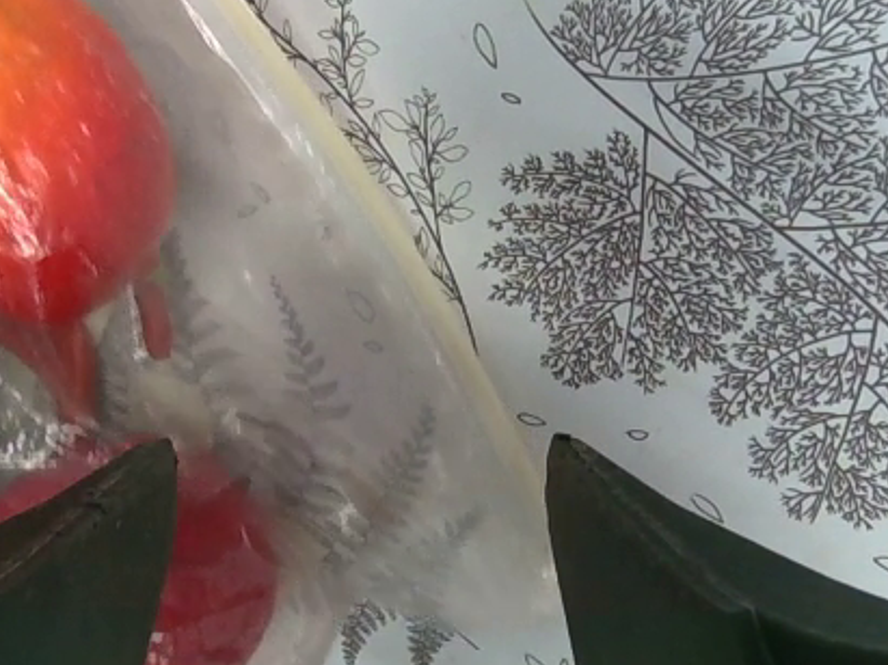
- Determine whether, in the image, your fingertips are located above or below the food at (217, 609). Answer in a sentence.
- The fingertips appear above the food at (217, 609) in the image.
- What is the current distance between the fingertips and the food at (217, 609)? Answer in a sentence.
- The Euclidean distance from the gripper fingertips to the food at (217, 609) is 0.057 meters.
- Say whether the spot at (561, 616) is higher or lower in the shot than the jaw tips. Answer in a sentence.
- The spot at (561, 616) is lower in the shot.
